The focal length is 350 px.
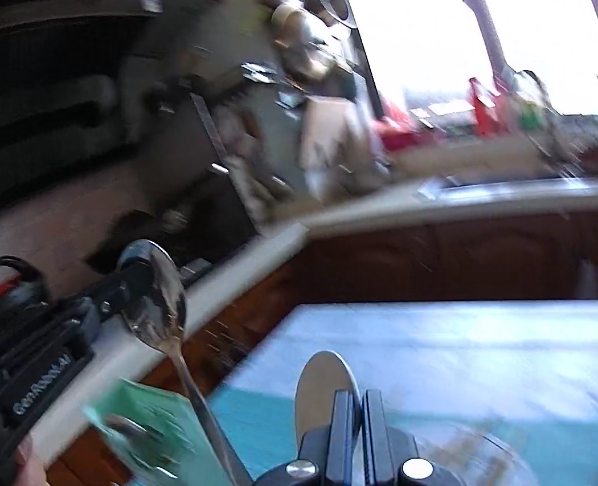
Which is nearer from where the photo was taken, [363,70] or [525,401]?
[525,401]

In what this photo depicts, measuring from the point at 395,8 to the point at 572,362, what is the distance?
156.0cm

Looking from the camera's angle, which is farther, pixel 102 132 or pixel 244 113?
pixel 244 113

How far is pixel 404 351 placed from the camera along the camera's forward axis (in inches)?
17.87

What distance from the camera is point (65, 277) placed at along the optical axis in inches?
36.10

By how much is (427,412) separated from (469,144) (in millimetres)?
1171

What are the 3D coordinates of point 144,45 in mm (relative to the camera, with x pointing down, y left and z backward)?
(-798, 629, -1134)

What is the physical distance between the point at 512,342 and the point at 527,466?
0.674 ft

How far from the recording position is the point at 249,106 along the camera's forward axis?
118.4 cm

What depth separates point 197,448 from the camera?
0.809ft

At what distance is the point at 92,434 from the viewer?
1.413 ft

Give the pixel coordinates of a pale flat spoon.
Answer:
(323,389)

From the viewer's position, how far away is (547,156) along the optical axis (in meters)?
0.96

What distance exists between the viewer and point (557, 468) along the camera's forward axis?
0.639ft

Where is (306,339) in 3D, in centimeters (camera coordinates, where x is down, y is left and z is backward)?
(16.3, -1.1, -58.1)

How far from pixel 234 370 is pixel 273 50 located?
0.98 metres

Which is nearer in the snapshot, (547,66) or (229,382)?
(229,382)

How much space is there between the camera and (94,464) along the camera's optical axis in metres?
0.41

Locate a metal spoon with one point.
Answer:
[155, 303]
